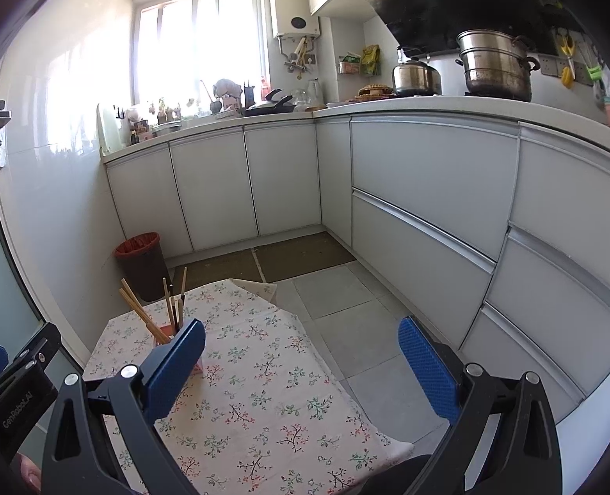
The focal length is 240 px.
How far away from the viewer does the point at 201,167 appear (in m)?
1.140

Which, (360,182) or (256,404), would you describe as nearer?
(256,404)

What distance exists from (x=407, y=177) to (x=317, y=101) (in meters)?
1.193

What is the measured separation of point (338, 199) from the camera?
4.006 ft

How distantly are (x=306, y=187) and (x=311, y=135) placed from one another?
31.3cm

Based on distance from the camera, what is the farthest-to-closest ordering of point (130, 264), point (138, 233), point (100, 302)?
point (138, 233), point (130, 264), point (100, 302)

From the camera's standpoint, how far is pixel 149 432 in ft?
0.128

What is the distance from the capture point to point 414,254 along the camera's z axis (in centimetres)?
76.0

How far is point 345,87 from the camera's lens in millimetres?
1388

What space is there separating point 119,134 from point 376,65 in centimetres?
175.7

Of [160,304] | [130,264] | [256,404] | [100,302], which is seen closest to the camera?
[256,404]

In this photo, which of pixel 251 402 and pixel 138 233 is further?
pixel 138 233

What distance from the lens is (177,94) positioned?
4.480ft

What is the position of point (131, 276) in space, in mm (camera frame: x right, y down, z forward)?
(-876, 143, 983)

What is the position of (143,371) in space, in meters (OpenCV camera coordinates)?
(-0.061, 0.046, 0.066)

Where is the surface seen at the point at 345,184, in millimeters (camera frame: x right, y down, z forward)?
(194, -298, 1109)

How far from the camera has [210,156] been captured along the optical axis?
1.130 metres

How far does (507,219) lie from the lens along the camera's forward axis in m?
0.388

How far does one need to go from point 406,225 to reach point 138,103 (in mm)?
1998

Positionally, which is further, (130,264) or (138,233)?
(138,233)

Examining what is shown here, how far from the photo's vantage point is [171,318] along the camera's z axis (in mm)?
402

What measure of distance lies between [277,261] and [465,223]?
3.269ft

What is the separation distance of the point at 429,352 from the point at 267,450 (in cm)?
37.7
